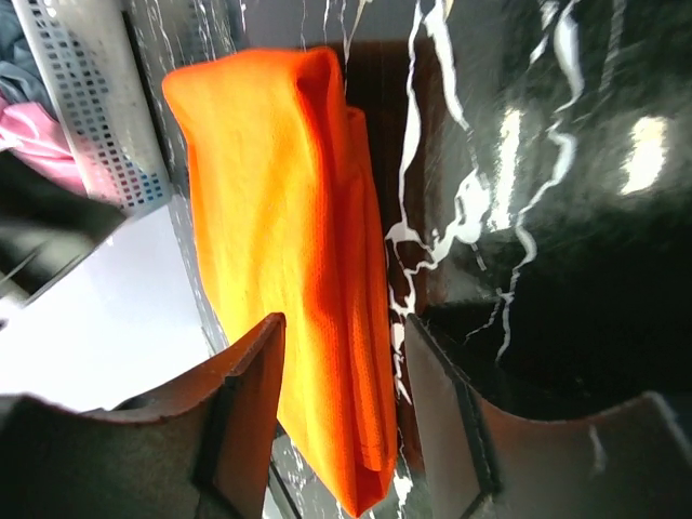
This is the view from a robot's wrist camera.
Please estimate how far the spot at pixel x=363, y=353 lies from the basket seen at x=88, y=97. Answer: 52.8 centimeters.
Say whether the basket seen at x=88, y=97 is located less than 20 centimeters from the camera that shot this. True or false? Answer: False.
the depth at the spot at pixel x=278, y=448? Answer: 54.0 centimeters.
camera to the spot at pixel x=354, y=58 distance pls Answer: 13.4 centimeters.
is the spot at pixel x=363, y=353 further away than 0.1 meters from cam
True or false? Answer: True.
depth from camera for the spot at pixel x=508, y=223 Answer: 10.1 centimeters.
